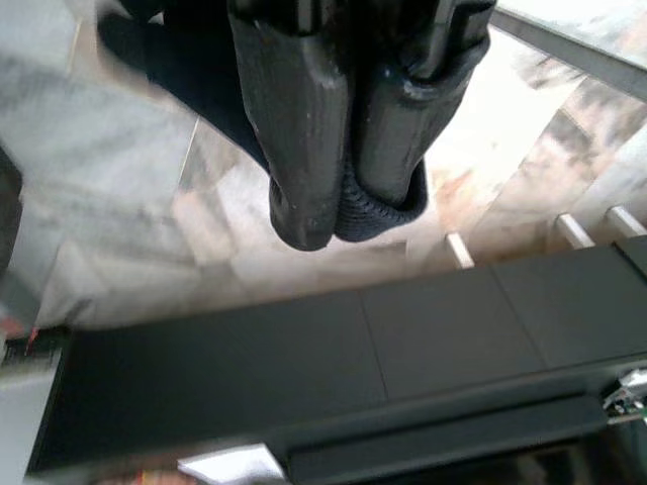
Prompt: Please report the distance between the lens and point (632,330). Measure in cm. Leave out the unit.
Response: 92.1

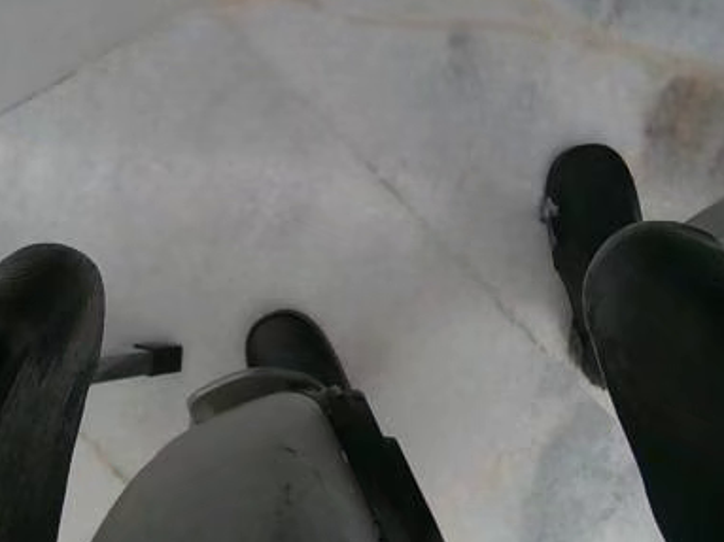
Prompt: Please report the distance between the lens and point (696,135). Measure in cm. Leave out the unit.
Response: 60.7

